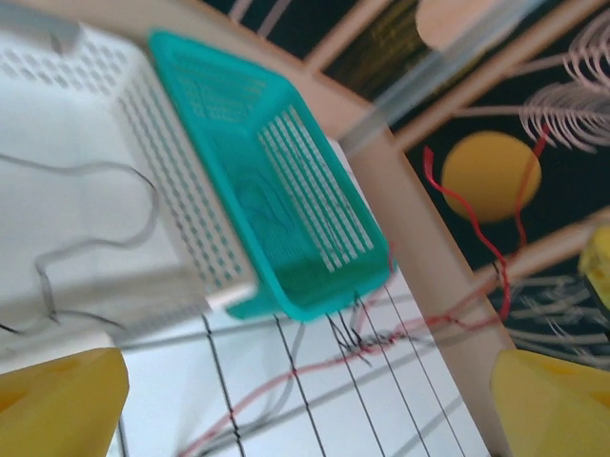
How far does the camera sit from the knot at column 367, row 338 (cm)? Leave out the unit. 57.0
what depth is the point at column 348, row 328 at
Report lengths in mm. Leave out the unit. 547
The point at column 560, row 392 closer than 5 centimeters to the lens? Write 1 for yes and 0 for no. 0
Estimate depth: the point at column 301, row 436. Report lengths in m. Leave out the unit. 0.393
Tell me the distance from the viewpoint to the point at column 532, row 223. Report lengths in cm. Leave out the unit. 69.0
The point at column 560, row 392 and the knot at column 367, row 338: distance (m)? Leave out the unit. 0.518
